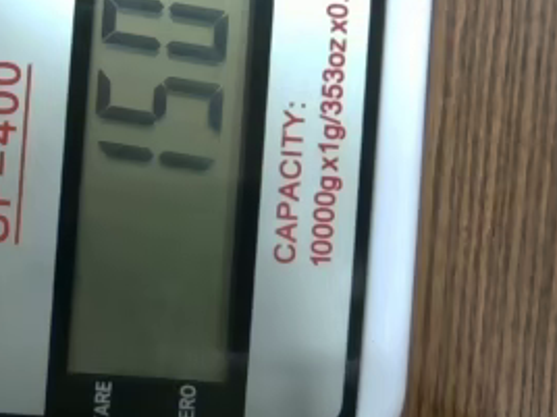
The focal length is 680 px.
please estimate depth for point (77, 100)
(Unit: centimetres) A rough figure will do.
about 8 cm
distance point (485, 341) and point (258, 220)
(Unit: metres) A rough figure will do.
about 0.04 m
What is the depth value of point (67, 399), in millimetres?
about 79 mm
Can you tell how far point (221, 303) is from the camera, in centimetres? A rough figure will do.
about 8 cm
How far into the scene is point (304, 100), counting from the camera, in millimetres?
about 87 mm
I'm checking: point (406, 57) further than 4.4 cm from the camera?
yes
